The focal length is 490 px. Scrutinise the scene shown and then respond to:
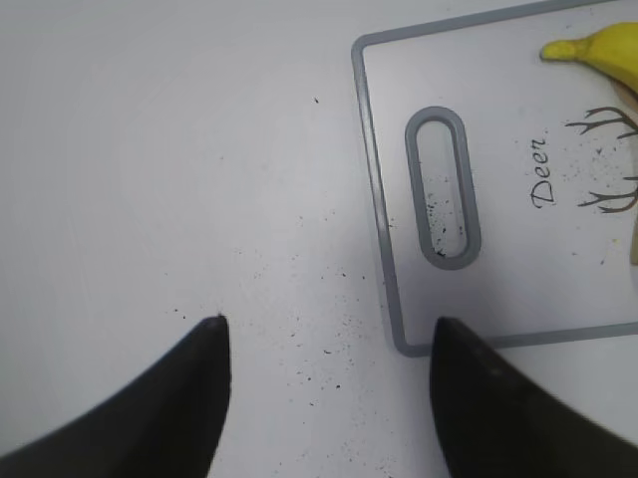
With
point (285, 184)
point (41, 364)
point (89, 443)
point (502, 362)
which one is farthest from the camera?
point (41, 364)

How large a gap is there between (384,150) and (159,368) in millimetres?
271

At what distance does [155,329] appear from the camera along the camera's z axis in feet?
1.215

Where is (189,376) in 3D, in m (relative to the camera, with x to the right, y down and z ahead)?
(-0.024, 0.028, 0.090)

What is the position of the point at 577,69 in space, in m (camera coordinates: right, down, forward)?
(0.167, -0.102, 0.323)

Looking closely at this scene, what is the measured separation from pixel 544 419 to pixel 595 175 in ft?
0.964

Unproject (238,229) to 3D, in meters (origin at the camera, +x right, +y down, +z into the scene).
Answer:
(-0.061, 0.004, 0.360)

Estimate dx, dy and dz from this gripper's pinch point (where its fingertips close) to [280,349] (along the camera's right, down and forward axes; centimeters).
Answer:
(-3.3, 5.9, 23.9)

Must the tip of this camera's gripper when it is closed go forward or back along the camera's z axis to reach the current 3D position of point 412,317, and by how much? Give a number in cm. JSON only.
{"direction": "forward", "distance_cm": 22.2}

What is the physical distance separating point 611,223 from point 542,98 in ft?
0.308

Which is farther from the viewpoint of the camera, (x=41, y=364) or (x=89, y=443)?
(x=41, y=364)

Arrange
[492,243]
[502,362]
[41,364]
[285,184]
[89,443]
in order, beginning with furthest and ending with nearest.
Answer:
[41,364]
[285,184]
[492,243]
[502,362]
[89,443]

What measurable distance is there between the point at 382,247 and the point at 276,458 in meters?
0.175

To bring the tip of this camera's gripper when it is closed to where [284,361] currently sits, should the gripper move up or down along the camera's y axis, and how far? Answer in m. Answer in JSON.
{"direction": "down", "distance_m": 0.068}

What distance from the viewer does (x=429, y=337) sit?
34.1cm

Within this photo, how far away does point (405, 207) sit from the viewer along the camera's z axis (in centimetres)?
34.0

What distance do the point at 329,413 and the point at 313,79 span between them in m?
0.242

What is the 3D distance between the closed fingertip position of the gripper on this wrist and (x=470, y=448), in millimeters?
38

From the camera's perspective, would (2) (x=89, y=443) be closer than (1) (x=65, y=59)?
Yes

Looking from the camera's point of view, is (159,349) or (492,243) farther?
(159,349)

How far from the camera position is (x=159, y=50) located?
0.362 metres

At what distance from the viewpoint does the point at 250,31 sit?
35.4 centimetres

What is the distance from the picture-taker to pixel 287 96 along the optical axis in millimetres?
352

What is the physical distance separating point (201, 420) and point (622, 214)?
318mm

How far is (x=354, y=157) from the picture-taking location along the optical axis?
1.141ft

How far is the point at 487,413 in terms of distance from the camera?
8.5 centimetres

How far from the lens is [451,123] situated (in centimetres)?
33.2
